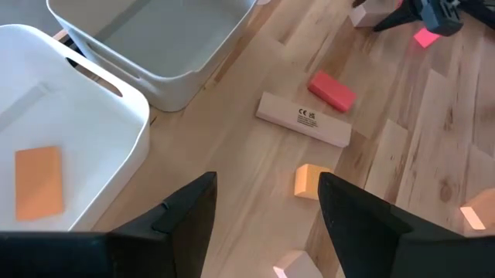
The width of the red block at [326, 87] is 3.1 cm.
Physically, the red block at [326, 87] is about 6.0 cm in length.
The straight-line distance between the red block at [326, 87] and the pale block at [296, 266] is 21.7 cm.
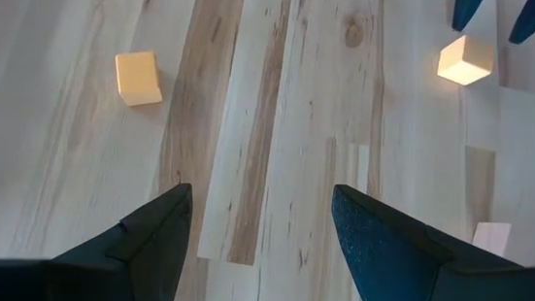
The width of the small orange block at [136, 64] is 2.8 cm.
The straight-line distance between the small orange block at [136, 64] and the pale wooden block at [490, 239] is 30.9 cm.
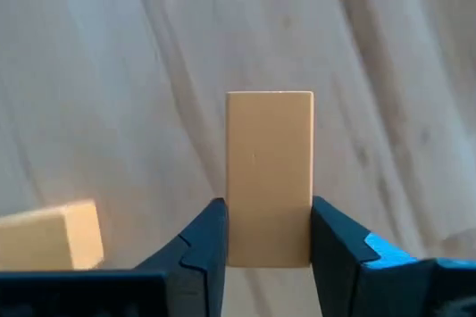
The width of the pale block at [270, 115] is 2.8 cm.
